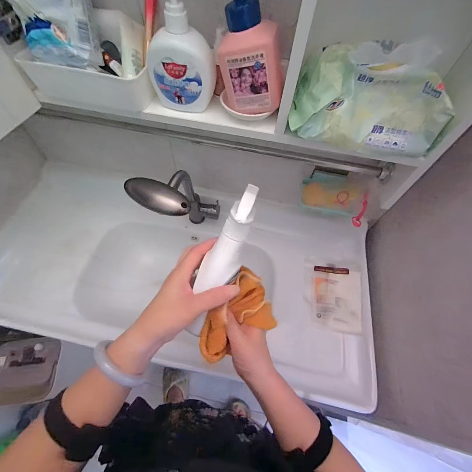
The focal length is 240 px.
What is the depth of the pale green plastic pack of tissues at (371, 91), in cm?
33.9
